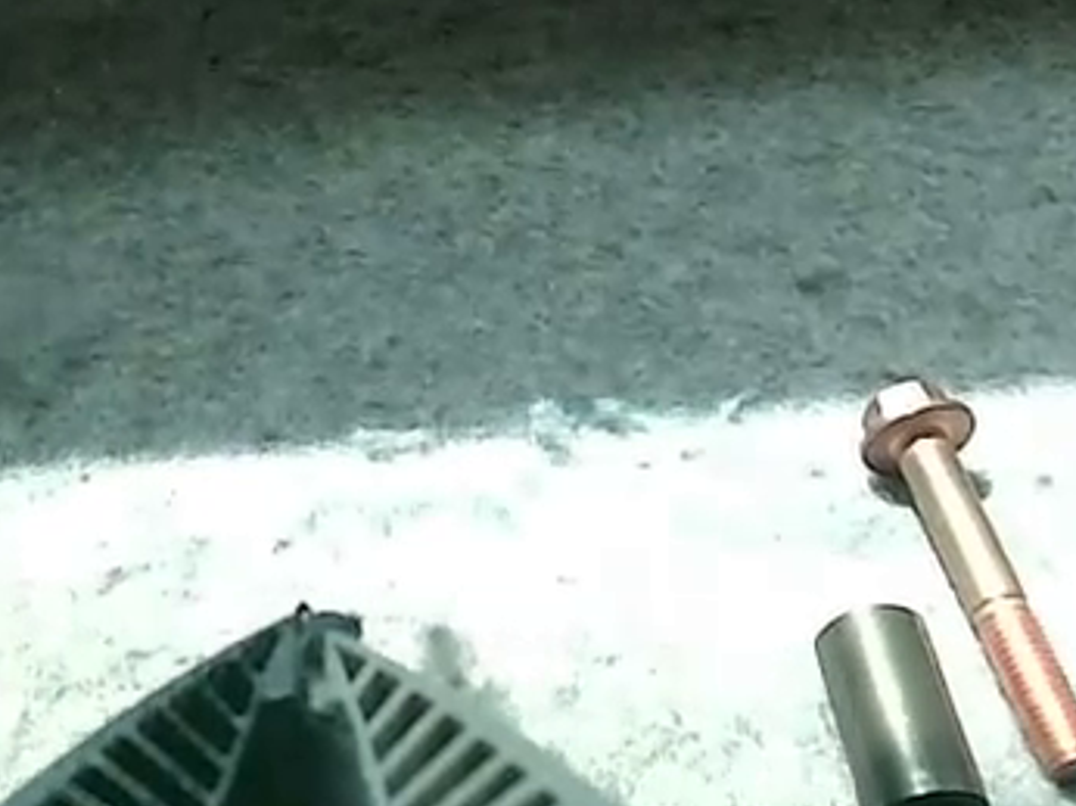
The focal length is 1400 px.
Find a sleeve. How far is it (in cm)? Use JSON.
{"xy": [903, 723], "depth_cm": 21.1}
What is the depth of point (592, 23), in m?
0.377
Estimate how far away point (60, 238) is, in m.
0.329
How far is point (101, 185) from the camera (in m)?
0.342
